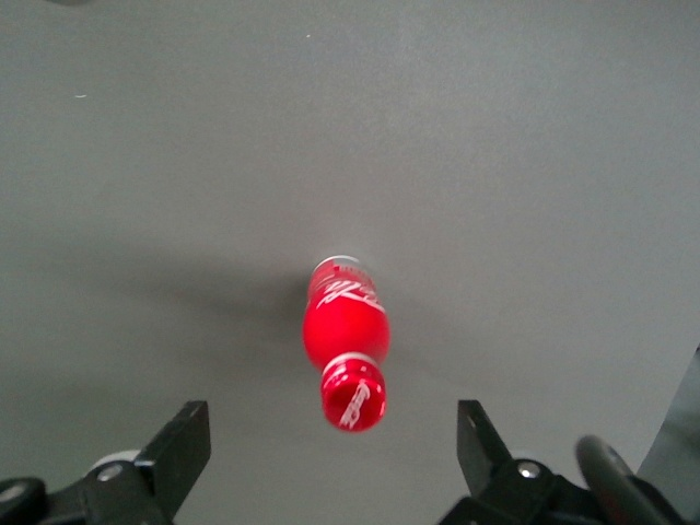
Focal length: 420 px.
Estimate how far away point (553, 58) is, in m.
0.33
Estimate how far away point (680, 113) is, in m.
0.34
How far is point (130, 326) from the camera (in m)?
0.34
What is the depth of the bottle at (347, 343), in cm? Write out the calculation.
Actual size: about 4.5 cm
Edge pixels: (304, 343), (388, 343)
Size in pixels = 388 - 304 = 84 px
Distance = focal length * actual size / size in pixels = 420 * 4.5 / 84 = 22.5 cm
